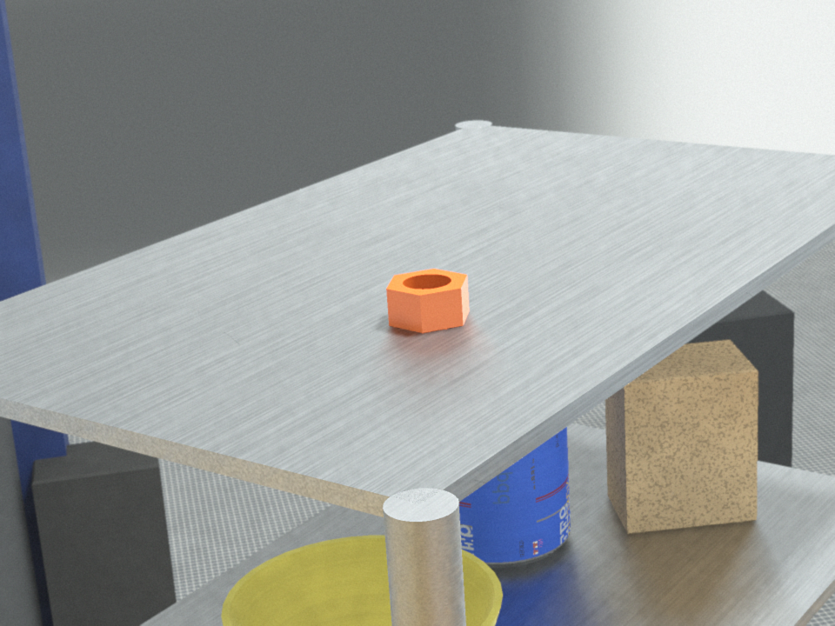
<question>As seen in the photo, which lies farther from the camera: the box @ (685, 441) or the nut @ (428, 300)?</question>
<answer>My answer is the box.</answer>
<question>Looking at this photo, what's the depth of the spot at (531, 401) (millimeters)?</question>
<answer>The depth is 465 millimeters.</answer>
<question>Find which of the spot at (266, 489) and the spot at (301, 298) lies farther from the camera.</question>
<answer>My answer is the spot at (266, 489).</answer>
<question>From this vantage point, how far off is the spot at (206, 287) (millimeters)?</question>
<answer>About 592 millimeters from the camera.</answer>
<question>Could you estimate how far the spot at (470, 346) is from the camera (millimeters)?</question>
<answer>Looks like 513 millimeters.</answer>
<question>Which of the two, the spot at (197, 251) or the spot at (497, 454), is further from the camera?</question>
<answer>The spot at (197, 251) is further away.</answer>
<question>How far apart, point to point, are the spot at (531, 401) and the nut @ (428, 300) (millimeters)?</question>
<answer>It's about 73 millimeters.</answer>
